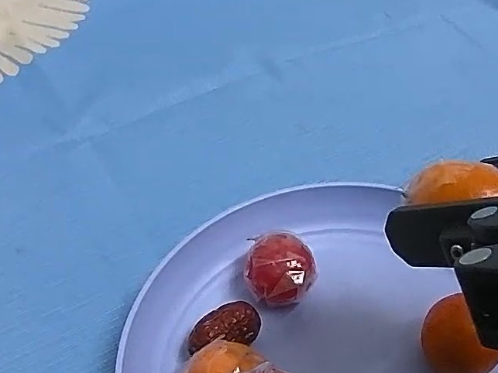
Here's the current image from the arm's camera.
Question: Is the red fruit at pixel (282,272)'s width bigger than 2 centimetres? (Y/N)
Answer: Y.

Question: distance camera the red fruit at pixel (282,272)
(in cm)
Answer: 25.3 centimetres or so.

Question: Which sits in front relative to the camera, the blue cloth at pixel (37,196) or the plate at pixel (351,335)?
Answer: That would be the plate.

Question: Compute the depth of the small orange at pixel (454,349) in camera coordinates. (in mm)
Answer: Somewhere near 228 millimetres.

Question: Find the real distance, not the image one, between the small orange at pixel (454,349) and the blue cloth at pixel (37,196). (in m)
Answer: 0.243 metres or so.

